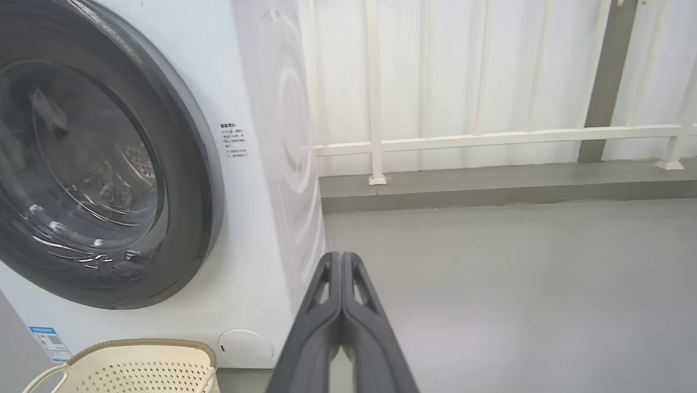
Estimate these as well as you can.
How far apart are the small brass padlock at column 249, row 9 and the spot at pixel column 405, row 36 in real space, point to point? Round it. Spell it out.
no small brass padlock in this image

